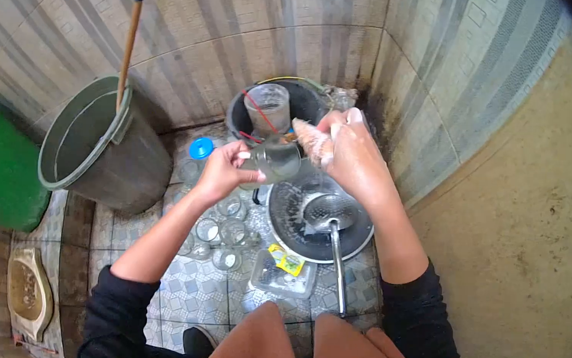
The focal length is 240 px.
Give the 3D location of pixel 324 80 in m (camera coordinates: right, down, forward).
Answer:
(0.143, -0.348, 0.777)

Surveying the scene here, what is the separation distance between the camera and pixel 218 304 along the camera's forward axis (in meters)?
0.632

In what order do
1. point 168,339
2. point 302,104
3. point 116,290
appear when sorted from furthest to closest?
point 302,104
point 168,339
point 116,290

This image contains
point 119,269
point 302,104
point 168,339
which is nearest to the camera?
point 119,269

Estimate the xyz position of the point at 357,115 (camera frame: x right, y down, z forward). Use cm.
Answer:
(9.3, -8.3, 28.9)

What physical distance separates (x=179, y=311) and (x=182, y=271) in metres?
0.138

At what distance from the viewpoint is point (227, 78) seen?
0.722m

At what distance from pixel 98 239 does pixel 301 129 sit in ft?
3.194

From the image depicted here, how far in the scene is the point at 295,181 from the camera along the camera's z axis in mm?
770

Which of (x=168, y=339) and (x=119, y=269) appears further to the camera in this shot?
(x=168, y=339)

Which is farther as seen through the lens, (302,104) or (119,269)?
(302,104)

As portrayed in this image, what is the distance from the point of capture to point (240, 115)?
0.837 m

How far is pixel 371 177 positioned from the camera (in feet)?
0.799

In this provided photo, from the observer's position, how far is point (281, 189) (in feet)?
2.365

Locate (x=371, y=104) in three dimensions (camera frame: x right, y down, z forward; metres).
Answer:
(0.324, -0.284, 0.817)

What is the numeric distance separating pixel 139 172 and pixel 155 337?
0.566m

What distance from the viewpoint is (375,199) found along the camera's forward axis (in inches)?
9.43

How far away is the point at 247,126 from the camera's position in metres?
0.855

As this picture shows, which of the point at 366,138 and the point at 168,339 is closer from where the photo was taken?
the point at 366,138

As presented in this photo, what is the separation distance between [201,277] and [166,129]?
0.604 meters

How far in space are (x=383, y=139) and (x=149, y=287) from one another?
0.788 meters

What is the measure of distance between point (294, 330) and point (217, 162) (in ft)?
1.813

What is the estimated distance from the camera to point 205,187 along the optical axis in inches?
12.72
